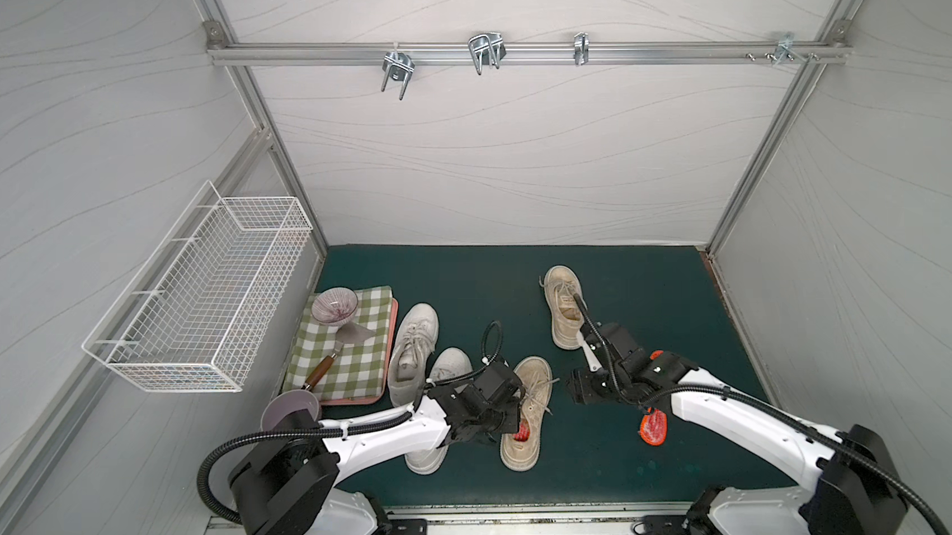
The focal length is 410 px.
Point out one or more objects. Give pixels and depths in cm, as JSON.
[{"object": "metal crossbar rail", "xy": [217, 53], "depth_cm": 78.4}, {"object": "green checkered cloth", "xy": [359, 369], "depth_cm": 97.5}, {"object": "purple saucepan wooden handle", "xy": [278, 411], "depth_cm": 86.8}, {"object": "white wire basket", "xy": [194, 316], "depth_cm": 69.1}, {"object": "metal clip hook", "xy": [581, 51], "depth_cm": 79.4}, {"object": "metal bracket hook", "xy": [785, 51], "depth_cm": 77.5}]
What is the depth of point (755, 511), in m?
0.562
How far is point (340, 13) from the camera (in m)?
0.783
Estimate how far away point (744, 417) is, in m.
0.499
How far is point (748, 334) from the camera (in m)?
1.107
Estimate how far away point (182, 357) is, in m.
0.644
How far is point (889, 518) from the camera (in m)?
0.434
